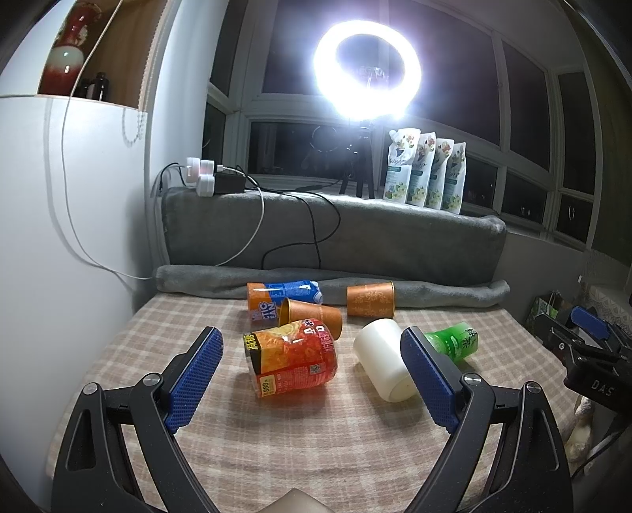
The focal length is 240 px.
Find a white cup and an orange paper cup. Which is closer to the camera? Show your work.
White cup: at (376, 344), depth ≈ 28.3 cm
Orange paper cup: at (374, 300), depth ≈ 41.4 cm
Depths: 28.3 < 41.4
Answer: white cup
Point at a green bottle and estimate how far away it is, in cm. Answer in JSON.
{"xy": [457, 341], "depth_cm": 29.3}
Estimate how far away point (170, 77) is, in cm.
38.8
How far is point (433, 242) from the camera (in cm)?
49.3
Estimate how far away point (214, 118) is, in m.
0.886
